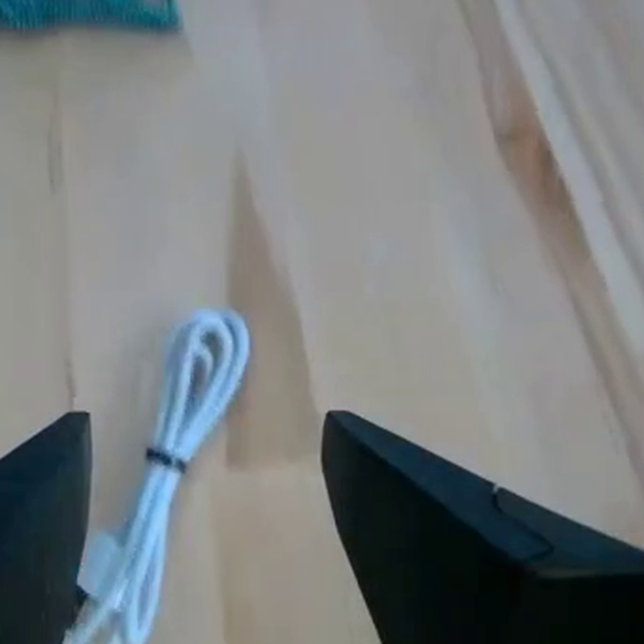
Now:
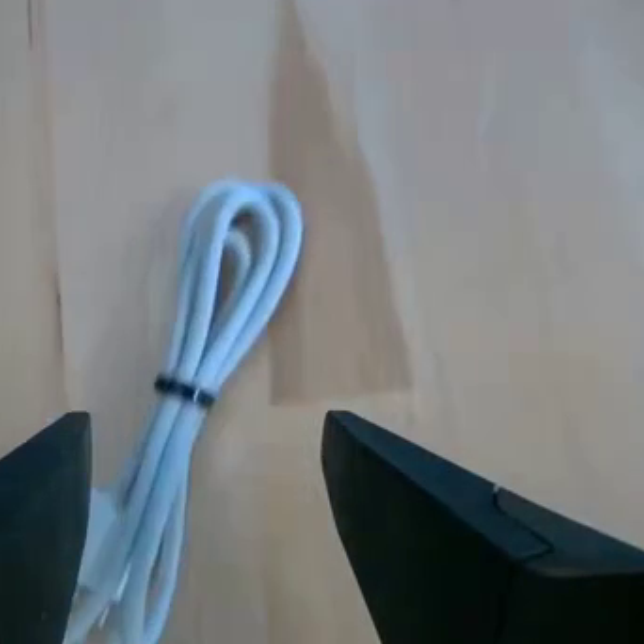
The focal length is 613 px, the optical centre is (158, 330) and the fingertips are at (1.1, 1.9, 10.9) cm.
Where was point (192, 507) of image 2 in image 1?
[171, 542]
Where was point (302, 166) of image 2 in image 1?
[249, 298]
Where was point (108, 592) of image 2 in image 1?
[110, 602]
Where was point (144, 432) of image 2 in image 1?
[137, 488]
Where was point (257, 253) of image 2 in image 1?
[217, 360]
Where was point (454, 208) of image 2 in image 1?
[354, 334]
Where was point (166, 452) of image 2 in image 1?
[154, 502]
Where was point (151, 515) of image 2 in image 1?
[143, 545]
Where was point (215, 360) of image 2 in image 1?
[188, 436]
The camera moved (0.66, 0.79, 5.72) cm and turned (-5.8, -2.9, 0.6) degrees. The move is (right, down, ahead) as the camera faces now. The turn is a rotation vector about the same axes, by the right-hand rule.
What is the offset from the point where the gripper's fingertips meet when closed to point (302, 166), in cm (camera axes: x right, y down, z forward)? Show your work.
In image 1: (249, 298)
Lens distortion: small
With the camera's turn undone = (249, 298) rotated by (5.8, 2.9, -0.6) degrees = (281, 234)
Parallax in y = 234 − 166 = 68 px
Pixels from centre = 234 − 330 = -96 px
Depth = (focal length × move down − pixels from centre × move ahead) / parallax = (613 × 0.79 − (-96) × 5.72) / 68 = (484.27 − (-549.12)) / 68 = 1033.39 / 68 = 15.2 cm
Right of the camera = (x − centre x) × depth / focal length = (302 − 158) × 15.2 / 613 = 3.6 cm
Down from the camera = (y − centre y) × depth / focal length = (166 − 330) × 15.2 / 613 = -4.1 cm
From the fingertips = (right, down, depth) − fingertips = (3.6, -4.1, 15.2) − (1.1, 1.9, 10.9) = (2.5, -6.0, 4.3) cm
Is that point where the fingertips would close? no
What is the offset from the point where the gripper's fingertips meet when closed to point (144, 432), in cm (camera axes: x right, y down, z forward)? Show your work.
In image 1: (137, 488)
Lens distortion: small
With the camera's turn undone = (137, 488) rotated by (5.8, 2.9, -0.6) degrees = (169, 423)
Parallax in x = 169 − 144 = 25 px
Pixels from centre = 169 − 158 = 11 px
Depth = (focal length × move right − pixels from centre × move ahead) / parallax = (613 × 0.66 − 11 × 5.72) / 25 = (404.58 − 62.92) / 25 = 341.66 / 25 = 13.7 cm
Right of the camera = (x − centre x) × depth / focal length = (144 − 158) × 13.7 / 613 = -0.3 cm
Down from the camera = (y − centre y) × depth / focal length = (432 − 330) × 13.7 / 613 = 2.3 cm
From the fingertips = (right, down, depth) − fingertips = (-0.3, 2.3, 13.7) − (1.1, 1.9, 10.9) = (-1.4, 0.4, 2.8) cm
Is that point where the fingertips would close? no
